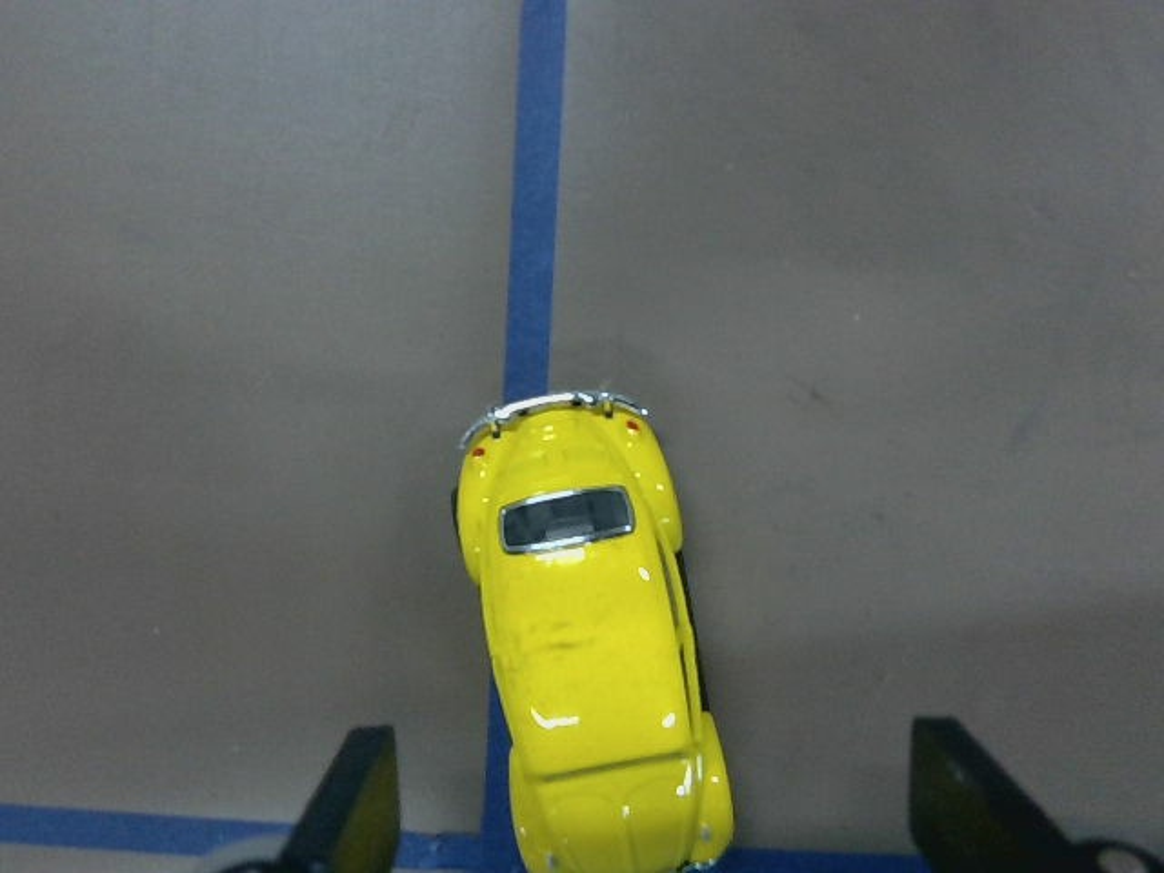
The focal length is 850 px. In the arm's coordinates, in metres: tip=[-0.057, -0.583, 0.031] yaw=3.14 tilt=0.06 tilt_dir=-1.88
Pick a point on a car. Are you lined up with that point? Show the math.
Car: at (568, 519)
Spot straight below the gripper: (646, 733)
Offset right in the picture: about -0.014 m
Offset up in the picture: about 0.041 m
Picture right, in the arm's axes = (cos(yaw), sin(yaw)) = (cos(3.14), sin(3.14)) = (-1.000, 0.002)
Picture up, in the arm's axes = (-sin(yaw), cos(yaw)) = (-0.002, -1.000)
Move = offset right * picture right + offset up * picture up = -0.014 * (-1.000, 0.002) + 0.041 * (-0.002, -1.000) = (0.014, -0.041) m
Target = tip + move = (-0.057, -0.583) + (0.014, -0.041) = (-0.043, -0.624) m
Distance to move = sqrt(0.014^2 + (-0.041)^2) = 0.043 m
Lined up (within 0.02 m)? 0.043 >= 0.02, so no
